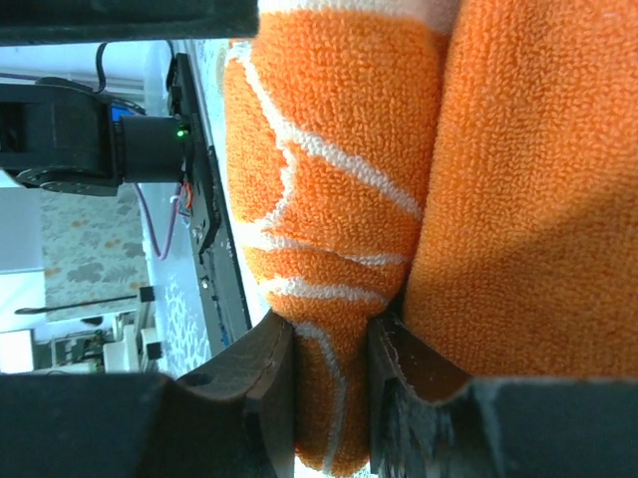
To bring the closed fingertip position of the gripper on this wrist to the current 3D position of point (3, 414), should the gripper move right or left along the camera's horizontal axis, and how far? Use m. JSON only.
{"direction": "left", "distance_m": 0.029}

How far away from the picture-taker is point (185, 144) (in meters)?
0.402

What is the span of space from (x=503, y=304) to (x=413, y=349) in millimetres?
22

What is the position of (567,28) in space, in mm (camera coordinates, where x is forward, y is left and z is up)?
(79, -47, 39)

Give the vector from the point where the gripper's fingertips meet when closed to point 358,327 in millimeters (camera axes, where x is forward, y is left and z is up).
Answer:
(-42, -4, -3)

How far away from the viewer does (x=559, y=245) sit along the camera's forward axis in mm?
82

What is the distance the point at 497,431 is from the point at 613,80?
0.070 metres

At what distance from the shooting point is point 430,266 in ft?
0.332

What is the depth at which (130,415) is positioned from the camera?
0.106 ft

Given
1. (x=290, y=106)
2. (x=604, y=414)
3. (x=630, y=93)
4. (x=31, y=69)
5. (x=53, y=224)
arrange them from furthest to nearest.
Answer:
(x=53, y=224), (x=31, y=69), (x=290, y=106), (x=630, y=93), (x=604, y=414)

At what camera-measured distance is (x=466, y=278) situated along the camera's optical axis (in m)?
0.096

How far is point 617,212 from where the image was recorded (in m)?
0.074

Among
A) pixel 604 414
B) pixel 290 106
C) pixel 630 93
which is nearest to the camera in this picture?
pixel 604 414

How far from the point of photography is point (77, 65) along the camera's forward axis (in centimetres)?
63.6

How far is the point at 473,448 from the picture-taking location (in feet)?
0.108

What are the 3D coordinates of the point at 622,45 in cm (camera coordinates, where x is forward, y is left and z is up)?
(7.1, -5.2, 3.3)

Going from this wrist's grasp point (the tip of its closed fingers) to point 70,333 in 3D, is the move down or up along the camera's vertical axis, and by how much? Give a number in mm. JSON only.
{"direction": "down", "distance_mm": 596}

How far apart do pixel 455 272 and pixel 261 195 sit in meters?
0.048

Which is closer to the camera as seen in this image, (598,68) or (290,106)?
(598,68)

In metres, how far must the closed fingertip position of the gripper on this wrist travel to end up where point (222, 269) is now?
0.241

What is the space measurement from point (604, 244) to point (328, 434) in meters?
0.080

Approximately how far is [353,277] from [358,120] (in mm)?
36

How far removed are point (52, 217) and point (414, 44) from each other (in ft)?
7.673

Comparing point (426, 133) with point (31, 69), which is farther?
point (31, 69)

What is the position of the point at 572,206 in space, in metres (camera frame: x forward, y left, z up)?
(0.079, -0.048, 0.006)

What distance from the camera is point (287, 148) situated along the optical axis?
0.098 meters
